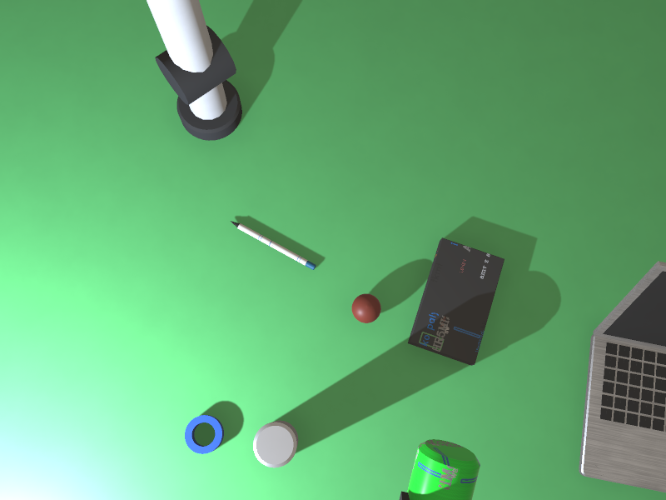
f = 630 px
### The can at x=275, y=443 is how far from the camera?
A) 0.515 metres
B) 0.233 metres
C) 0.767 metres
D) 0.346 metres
C

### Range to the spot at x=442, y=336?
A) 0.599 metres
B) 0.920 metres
B

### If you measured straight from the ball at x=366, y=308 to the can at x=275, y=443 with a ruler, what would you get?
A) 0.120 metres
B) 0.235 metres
B

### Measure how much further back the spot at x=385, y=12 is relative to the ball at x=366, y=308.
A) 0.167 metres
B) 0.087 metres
A

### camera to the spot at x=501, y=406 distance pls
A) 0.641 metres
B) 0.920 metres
B

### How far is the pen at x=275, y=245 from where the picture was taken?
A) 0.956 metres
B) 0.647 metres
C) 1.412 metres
A

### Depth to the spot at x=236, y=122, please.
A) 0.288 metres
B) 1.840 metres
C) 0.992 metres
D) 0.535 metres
C

